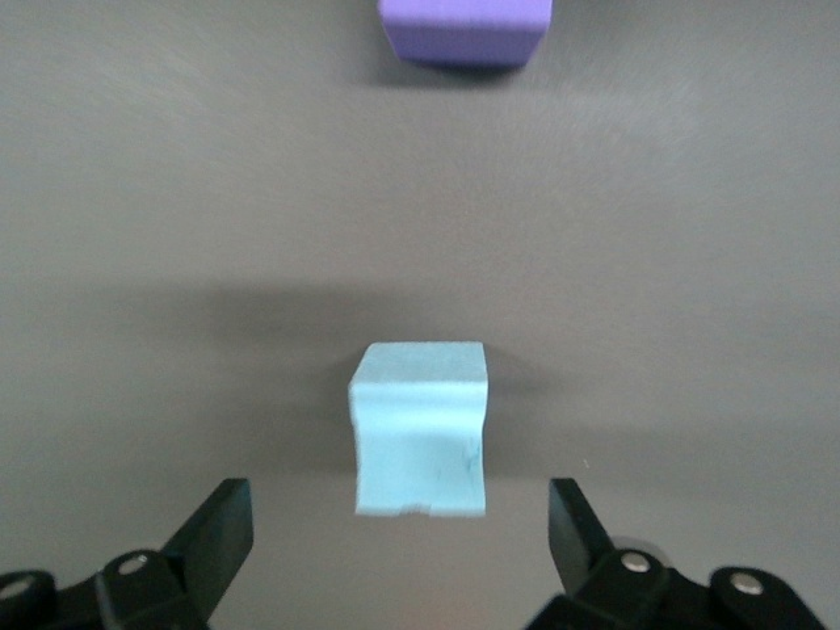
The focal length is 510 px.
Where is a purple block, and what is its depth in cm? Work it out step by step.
Pixel: (429, 32)
Opposite edges: (386, 33), (545, 33)
Apparent span = 545 - 386 = 159 px
True span: about 6.3 cm
Distance from the camera = focal length * true span / apparent span = 510 * 6.3 / 159 = 20.2 cm
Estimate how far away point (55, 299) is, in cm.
28.3
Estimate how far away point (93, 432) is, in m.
0.302
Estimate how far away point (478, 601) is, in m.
0.316
